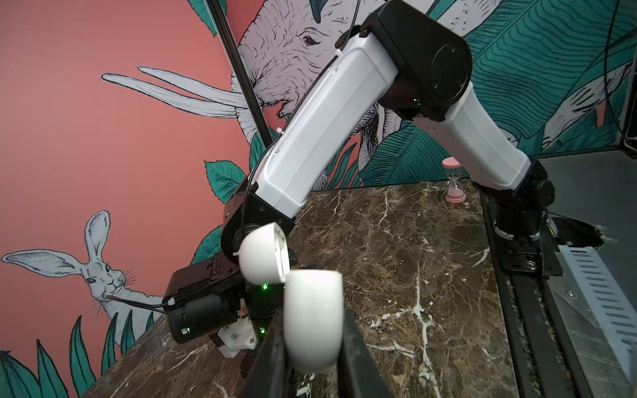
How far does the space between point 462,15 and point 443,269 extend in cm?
56.1

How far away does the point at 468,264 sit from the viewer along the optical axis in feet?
1.339

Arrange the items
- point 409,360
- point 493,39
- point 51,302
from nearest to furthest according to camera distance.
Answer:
point 409,360 < point 51,302 < point 493,39

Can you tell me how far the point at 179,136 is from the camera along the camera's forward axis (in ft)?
2.289

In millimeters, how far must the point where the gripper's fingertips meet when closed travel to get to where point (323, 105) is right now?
171

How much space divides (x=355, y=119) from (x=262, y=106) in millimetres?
796

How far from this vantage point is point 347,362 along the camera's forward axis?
6.7 centimetres

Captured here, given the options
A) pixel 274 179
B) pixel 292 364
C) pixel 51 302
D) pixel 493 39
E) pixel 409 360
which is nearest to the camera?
pixel 292 364

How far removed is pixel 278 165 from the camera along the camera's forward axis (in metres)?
0.209

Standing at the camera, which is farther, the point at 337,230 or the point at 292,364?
the point at 337,230

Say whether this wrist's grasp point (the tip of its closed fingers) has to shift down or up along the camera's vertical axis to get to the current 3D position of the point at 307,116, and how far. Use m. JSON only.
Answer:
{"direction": "up", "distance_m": 0.117}

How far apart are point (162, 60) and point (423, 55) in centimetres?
76.2

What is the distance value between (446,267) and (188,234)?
2.278 ft

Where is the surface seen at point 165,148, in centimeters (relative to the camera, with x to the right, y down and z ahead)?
(-43.3, -12.0, 66.2)

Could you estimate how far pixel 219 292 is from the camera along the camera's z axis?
9.00 inches

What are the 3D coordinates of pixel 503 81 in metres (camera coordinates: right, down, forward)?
(0.483, -0.259, 0.562)

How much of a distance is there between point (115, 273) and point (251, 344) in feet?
1.509

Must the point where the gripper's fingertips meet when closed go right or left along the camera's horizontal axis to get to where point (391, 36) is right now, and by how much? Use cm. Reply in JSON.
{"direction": "right", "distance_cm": 6.9}

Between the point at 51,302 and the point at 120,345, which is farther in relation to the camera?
the point at 120,345

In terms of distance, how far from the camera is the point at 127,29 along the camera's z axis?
603mm

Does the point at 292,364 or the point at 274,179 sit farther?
the point at 274,179

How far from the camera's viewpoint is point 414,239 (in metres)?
0.505

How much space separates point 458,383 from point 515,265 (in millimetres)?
208

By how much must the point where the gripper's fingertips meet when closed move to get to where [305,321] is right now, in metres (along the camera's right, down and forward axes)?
(-0.001, -0.013, -0.025)

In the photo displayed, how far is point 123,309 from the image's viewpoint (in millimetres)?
548

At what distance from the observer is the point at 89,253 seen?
50.9cm

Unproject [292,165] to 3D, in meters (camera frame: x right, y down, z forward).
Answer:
(-0.019, -0.024, 0.213)
